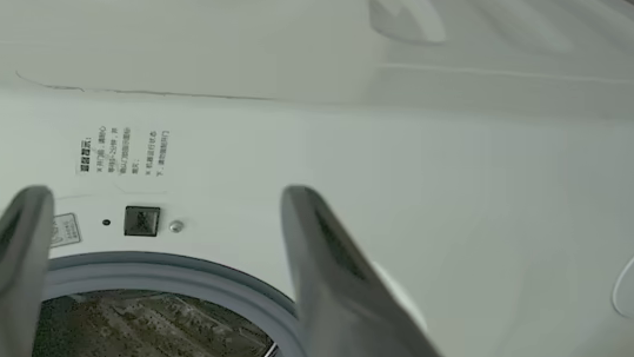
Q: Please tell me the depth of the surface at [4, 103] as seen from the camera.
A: 10.5 inches
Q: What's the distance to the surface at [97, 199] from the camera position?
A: 13.4 inches
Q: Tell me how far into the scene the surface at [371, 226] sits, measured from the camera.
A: 15.2 inches
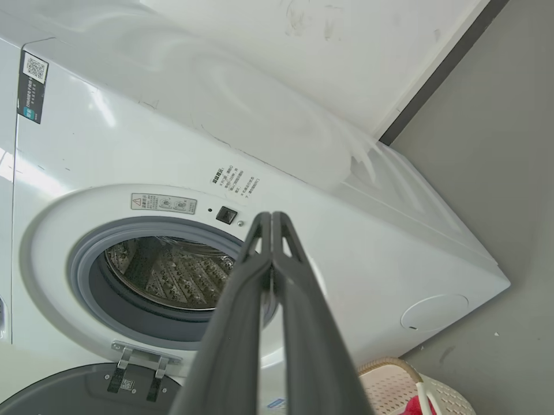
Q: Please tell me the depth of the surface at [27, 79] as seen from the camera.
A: 10.0 inches
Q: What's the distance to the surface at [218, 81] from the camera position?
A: 18.3 inches
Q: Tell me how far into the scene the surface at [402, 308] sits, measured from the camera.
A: 19.0 inches
